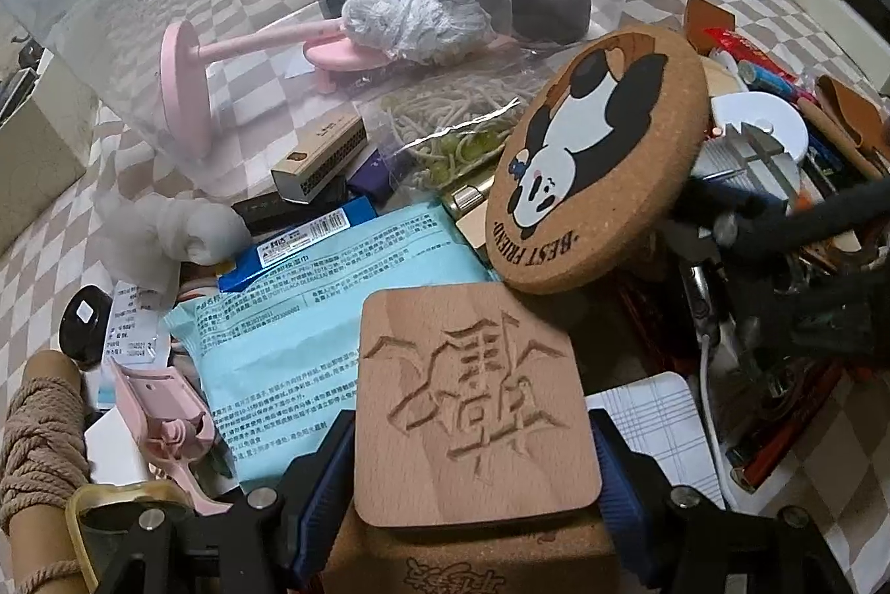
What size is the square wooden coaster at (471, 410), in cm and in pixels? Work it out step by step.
Actual span ≈ 6.0 cm
Edges: (357, 412), (583, 395)
Span in the image = √((583 − 357)² + (412 − 395)²) = 227 px
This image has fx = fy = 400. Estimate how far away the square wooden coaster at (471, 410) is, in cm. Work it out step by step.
Depth = focal length × actual span / span in the image = 400 × 6.0 / 227 = 10.6 cm
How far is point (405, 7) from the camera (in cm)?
15.9
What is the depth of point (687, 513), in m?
0.066
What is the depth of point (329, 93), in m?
0.203
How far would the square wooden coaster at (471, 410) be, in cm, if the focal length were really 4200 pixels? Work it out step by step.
Depth = focal length × actual span / span in the image = 4200 × 6.0 / 227 = 111.0 cm
